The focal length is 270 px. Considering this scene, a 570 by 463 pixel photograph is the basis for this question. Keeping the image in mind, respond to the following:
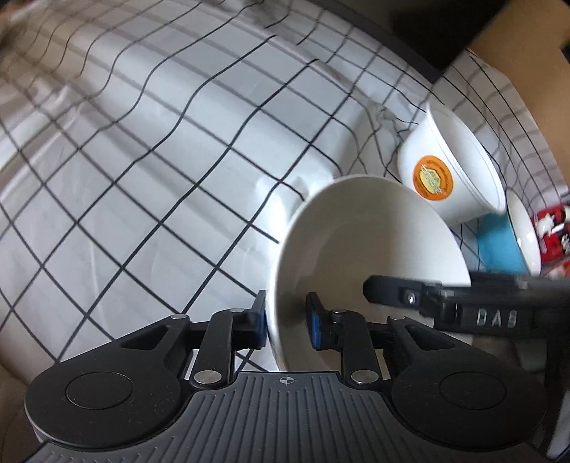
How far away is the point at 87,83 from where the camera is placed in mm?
167

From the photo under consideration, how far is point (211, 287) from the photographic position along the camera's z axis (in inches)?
6.28

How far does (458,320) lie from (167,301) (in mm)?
157

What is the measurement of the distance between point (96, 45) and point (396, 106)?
0.367 meters

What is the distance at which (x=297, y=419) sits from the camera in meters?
0.046

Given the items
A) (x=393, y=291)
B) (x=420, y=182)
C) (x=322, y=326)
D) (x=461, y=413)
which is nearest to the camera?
(x=461, y=413)

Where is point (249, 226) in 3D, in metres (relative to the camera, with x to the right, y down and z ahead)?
(-0.025, -0.005, 0.183)

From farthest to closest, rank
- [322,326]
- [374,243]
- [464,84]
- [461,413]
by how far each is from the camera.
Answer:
[464,84]
[374,243]
[322,326]
[461,413]

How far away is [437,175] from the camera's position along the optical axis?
0.220 m

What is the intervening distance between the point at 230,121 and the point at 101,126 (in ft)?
0.356

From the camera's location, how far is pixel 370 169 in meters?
0.244

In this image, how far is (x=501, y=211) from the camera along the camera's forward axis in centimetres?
20.9

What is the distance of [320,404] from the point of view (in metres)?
0.050

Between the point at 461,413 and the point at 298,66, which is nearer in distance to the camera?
the point at 461,413

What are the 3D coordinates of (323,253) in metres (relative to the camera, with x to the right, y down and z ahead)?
(0.022, 0.012, 0.158)

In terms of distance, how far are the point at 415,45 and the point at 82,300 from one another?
0.376 m

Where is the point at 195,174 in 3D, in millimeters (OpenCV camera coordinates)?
(-66, -43, 182)

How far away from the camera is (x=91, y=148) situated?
0.155 m

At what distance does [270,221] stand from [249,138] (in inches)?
2.50

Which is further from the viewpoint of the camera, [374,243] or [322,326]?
[374,243]

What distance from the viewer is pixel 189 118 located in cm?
18.4

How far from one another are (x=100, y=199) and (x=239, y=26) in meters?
0.206

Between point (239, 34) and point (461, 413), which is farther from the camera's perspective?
point (239, 34)
